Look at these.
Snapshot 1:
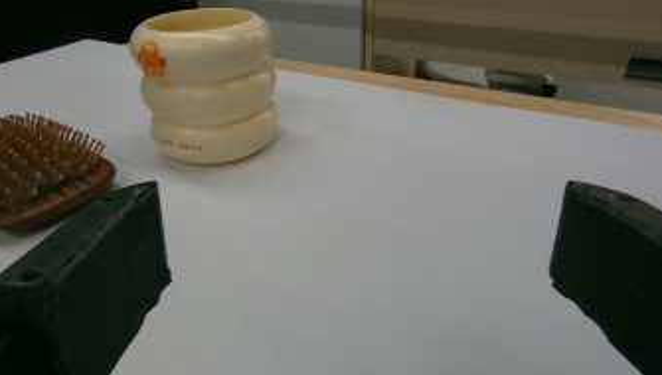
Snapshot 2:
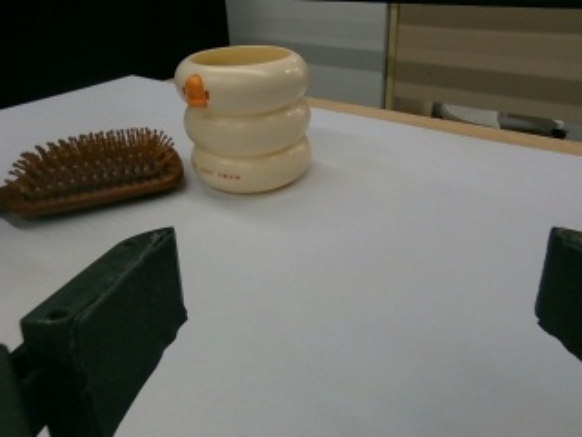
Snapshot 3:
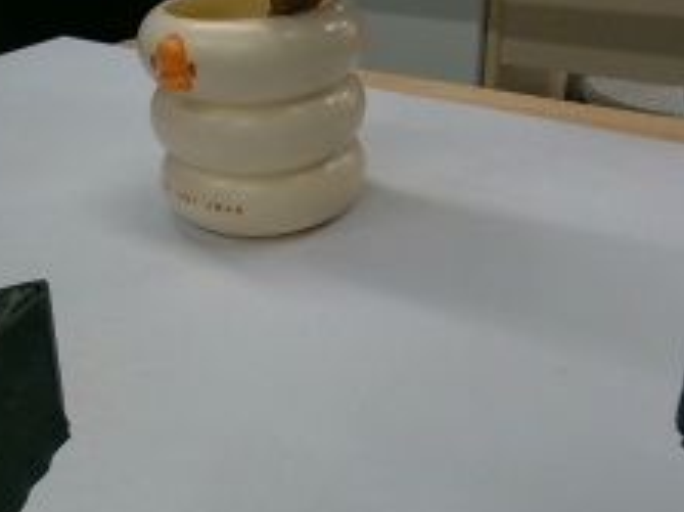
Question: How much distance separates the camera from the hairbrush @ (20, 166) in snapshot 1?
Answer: Around 27.5cm.

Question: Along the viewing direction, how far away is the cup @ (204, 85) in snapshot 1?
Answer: Approximately 29.2cm.

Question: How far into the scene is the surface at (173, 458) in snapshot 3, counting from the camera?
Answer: The surface at (173, 458) in snapshot 3 sits about 20.9cm away.

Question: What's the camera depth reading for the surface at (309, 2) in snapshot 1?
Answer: 150.9cm, roughly.

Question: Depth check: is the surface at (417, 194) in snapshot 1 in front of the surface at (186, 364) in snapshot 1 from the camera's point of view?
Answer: No.

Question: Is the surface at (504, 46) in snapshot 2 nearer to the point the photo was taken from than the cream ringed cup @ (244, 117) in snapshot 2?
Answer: No.

